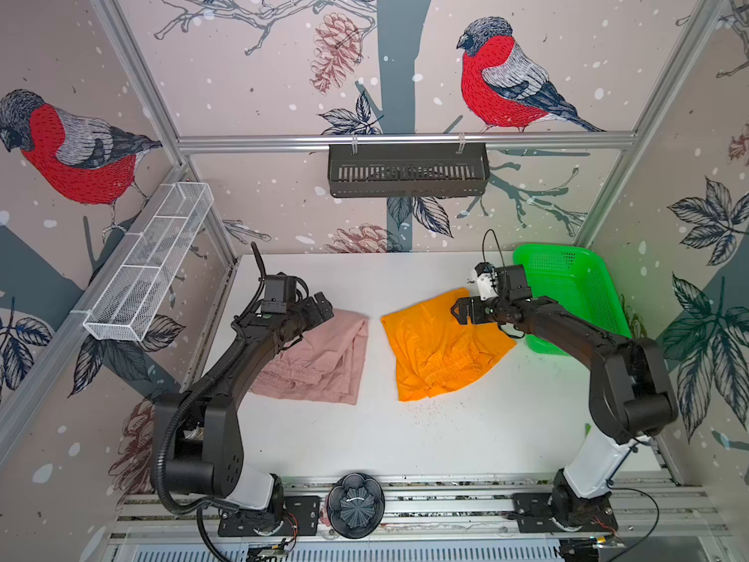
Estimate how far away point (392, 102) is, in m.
0.904
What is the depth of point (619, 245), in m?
1.027
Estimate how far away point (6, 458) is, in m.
0.498
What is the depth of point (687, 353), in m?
0.797
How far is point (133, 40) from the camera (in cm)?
76.9
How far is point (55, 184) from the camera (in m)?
0.631
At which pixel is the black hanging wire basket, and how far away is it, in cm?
(367, 173), 107.6 cm
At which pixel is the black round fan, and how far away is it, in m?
(356, 502), 0.752 m
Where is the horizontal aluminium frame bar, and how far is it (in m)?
(188, 142), 0.929 m
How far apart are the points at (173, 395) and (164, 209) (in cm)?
58.0
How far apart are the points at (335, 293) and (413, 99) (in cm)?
60.2
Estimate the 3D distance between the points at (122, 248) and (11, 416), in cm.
35.1
